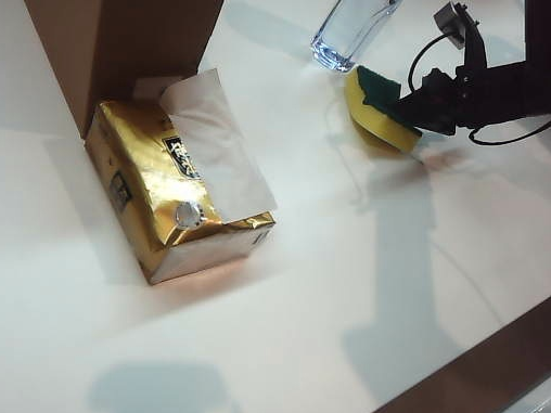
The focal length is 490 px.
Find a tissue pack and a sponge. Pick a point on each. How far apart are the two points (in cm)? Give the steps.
Tissue pack: at (179, 235), depth ~ 34.5 cm
Sponge: at (372, 92), depth ~ 56.4 cm
Gap in the image plane ~ 26.1 cm
Depth gap = 56.4 - 34.5 = 21.9 cm
Straight-line distance = sqrt(gap in the image plane**2 + depth gap**2) = sqrt(26.1**2 + 21.9**2) = 34.1 cm
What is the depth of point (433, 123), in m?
0.553
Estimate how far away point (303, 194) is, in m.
0.496
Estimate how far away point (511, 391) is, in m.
0.514
